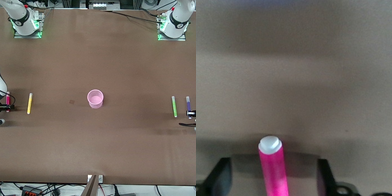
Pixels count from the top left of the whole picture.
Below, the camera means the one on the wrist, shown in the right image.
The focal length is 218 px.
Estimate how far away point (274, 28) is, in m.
0.121
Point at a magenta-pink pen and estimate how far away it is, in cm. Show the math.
Pixel: (275, 179)
Edge pixels: (264, 181), (287, 178)
Span in the image = √((287 − 264)² + (181 − 178)²) = 23 px
Actual span ≈ 1.6 cm
Distance = focal length × actual span ÷ span in the image = 218 × 1.6 ÷ 23 = 15.2 cm
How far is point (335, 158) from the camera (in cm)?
15.3
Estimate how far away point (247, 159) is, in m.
0.154
